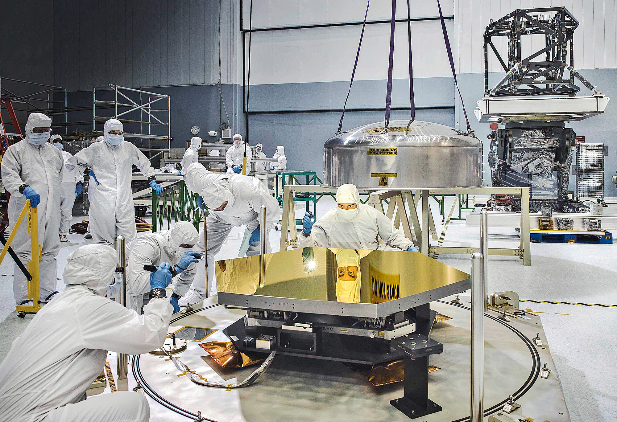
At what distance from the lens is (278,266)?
9.80 ft

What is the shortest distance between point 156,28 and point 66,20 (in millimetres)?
3110

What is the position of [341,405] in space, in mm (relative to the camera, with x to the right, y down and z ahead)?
(139, 807, 2025)

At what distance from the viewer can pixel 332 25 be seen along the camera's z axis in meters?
14.7

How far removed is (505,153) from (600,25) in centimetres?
774

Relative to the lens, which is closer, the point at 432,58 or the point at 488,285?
the point at 488,285

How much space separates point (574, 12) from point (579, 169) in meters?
7.09

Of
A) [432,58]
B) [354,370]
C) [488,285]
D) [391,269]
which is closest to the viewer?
[354,370]

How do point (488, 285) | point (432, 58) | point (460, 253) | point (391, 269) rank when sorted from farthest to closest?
point (432, 58), point (460, 253), point (488, 285), point (391, 269)

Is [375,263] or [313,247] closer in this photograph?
[375,263]

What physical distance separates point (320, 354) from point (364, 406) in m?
0.34

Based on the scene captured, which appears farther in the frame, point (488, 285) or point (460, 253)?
point (460, 253)

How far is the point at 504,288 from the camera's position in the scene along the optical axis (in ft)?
15.6

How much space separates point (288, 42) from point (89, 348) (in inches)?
578

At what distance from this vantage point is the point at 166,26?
1546 centimetres

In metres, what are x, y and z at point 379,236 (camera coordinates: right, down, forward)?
(0.59, 0.21, 4.05)

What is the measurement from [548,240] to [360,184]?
5.88 m

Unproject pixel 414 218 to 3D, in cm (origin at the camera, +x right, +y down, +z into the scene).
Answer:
(129, 9, 591)

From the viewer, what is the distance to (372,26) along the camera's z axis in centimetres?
1454

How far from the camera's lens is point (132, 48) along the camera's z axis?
1580 centimetres

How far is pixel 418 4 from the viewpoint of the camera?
46.0 ft

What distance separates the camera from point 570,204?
735 cm

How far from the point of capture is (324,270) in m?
2.82
